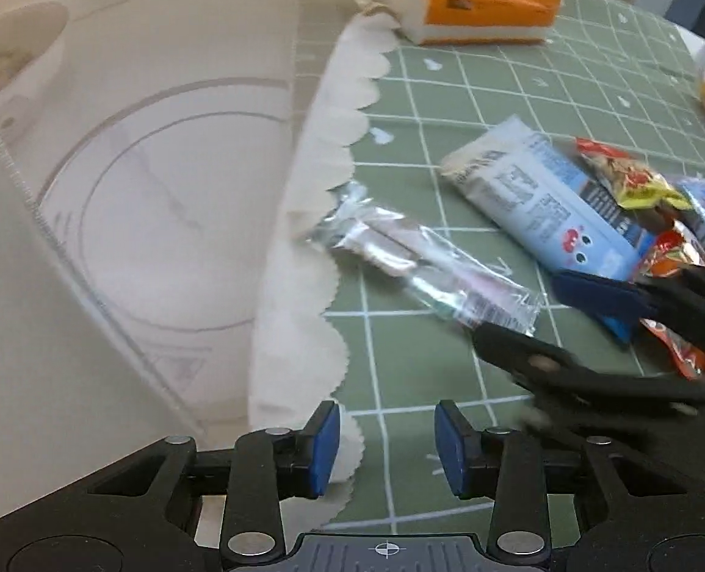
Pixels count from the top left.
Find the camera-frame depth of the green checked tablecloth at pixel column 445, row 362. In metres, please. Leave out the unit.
0.209
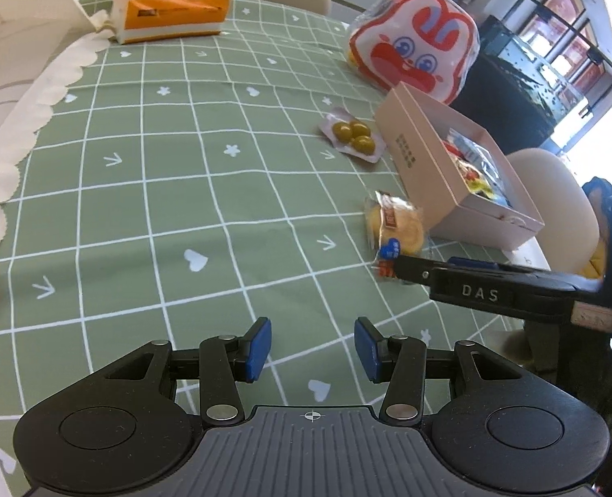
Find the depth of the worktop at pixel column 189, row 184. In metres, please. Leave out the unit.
0.211
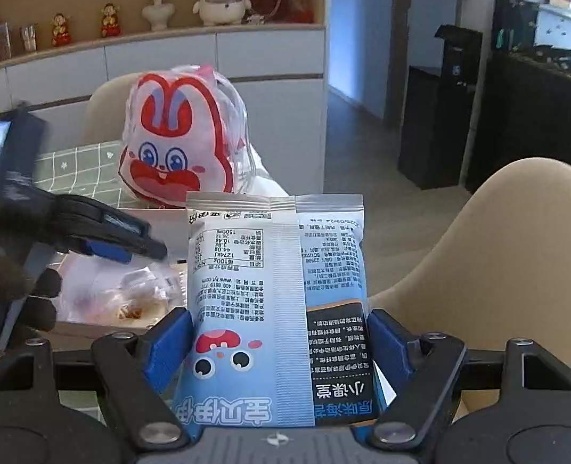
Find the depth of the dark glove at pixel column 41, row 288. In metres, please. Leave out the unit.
0.266
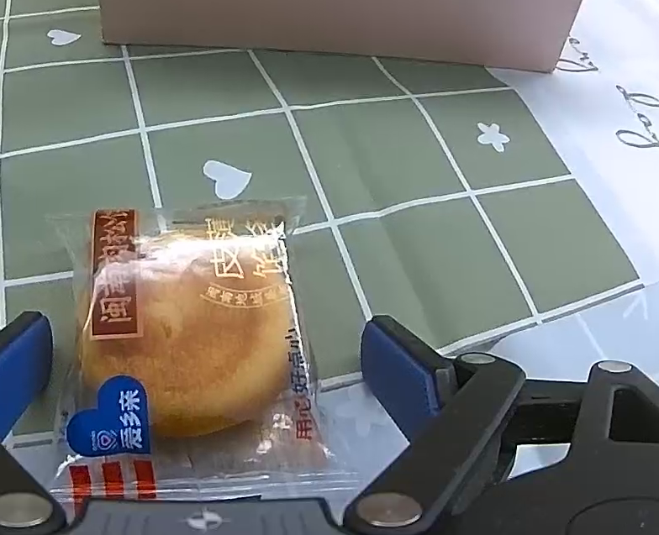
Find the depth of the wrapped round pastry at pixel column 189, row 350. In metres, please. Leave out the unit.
0.130
